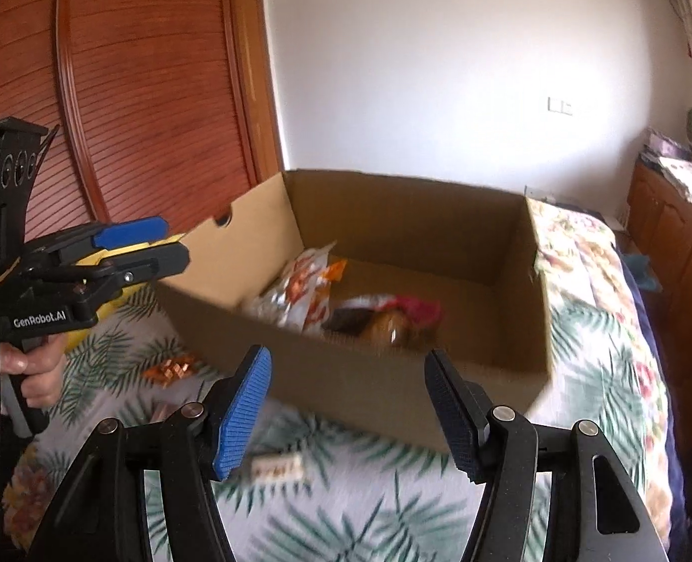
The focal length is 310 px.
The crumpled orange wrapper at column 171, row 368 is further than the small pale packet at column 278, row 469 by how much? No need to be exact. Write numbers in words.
Seventy-four millimetres.
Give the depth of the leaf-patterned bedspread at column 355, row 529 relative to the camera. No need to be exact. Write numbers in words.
One hundred sixty-five millimetres.
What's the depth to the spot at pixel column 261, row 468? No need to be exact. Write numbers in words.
One hundred ninety-four millimetres.
